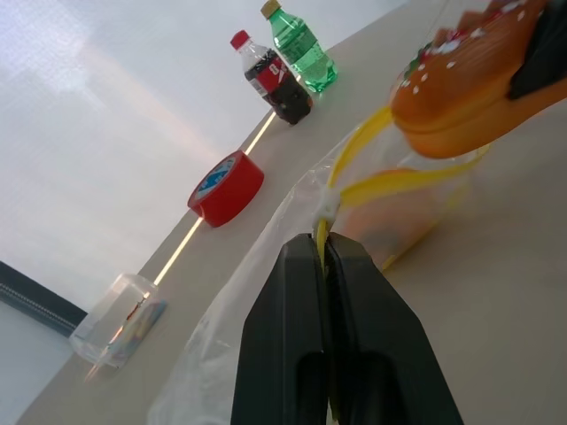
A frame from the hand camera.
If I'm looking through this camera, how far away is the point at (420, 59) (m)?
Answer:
0.148 m
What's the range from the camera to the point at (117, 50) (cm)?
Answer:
75.9 cm
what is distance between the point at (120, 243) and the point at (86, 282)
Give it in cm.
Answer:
10.6 cm
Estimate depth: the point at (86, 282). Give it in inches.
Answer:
30.2 in
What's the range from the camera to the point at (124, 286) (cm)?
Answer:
46.1 cm
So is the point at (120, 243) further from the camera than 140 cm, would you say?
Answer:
nope
